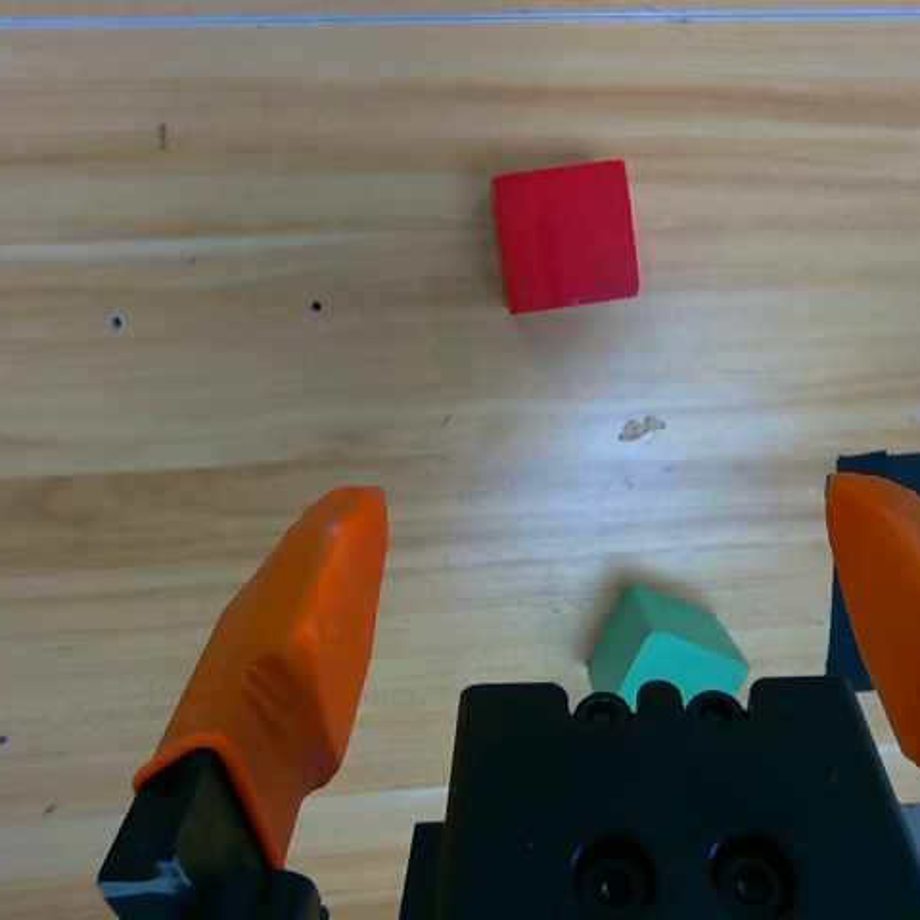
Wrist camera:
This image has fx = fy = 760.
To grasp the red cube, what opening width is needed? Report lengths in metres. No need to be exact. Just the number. 0.04
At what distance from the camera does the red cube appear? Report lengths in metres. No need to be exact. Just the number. 0.22
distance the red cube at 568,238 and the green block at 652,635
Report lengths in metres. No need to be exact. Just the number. 0.13
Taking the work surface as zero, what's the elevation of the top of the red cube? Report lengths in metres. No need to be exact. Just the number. 0.04
